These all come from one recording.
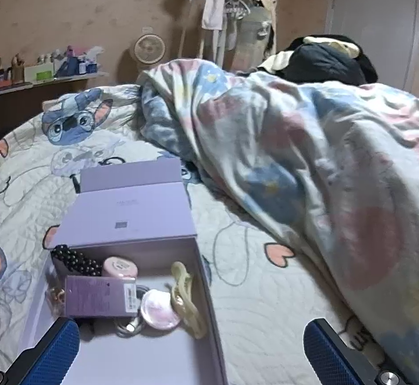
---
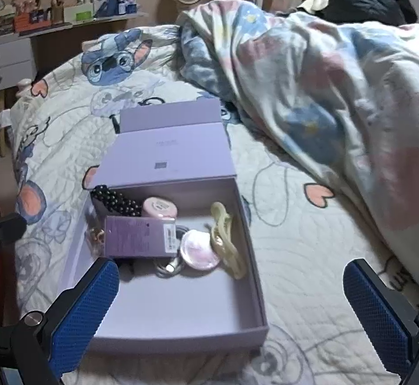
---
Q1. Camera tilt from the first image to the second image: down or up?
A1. down

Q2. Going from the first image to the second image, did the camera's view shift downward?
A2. yes

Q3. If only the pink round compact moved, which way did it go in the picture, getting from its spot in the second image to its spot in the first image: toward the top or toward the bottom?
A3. toward the bottom

